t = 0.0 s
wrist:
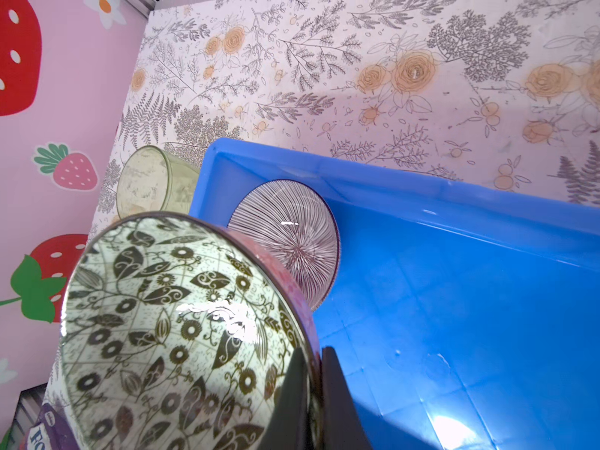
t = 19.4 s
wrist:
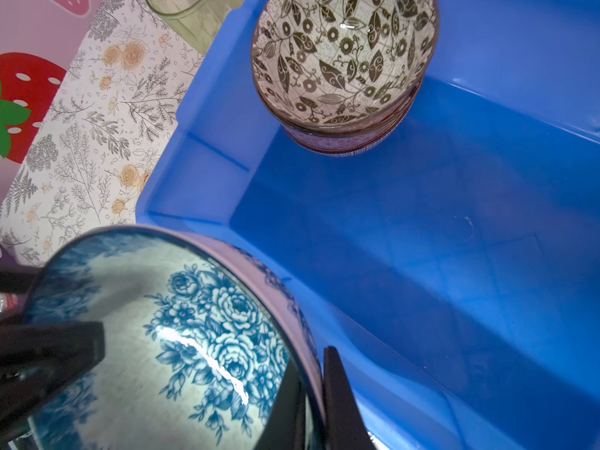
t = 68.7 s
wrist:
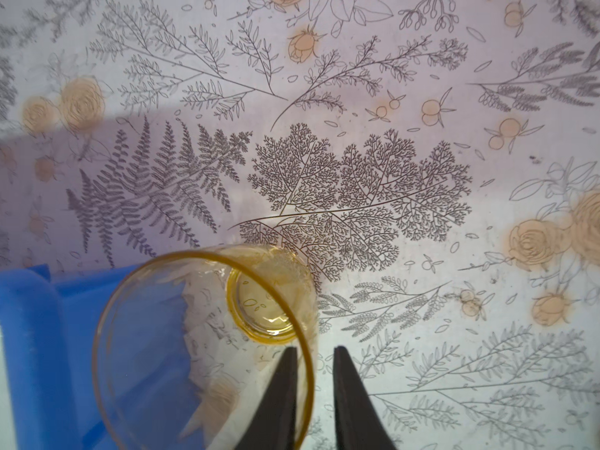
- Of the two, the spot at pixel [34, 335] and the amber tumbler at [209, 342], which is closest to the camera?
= spot at pixel [34, 335]
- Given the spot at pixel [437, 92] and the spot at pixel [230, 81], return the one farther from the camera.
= spot at pixel [230, 81]
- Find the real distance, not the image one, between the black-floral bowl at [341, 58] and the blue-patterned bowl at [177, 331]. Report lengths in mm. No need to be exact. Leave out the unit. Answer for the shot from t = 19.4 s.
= 215
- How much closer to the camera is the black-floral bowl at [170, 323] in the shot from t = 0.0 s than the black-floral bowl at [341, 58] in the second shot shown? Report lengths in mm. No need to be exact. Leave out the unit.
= 66
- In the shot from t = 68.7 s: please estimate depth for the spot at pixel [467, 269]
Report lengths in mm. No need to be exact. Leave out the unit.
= 155
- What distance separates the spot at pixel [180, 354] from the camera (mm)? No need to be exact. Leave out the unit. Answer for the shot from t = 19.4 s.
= 131
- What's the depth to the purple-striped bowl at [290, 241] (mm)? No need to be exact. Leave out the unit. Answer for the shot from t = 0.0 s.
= 243
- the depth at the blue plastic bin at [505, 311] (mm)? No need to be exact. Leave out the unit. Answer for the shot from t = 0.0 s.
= 182
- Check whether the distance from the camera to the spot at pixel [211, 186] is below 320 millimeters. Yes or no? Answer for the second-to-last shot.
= Yes
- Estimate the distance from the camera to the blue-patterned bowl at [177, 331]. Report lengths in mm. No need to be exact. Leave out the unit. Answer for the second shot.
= 131
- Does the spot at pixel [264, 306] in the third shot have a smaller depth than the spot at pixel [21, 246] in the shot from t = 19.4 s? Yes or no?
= Yes
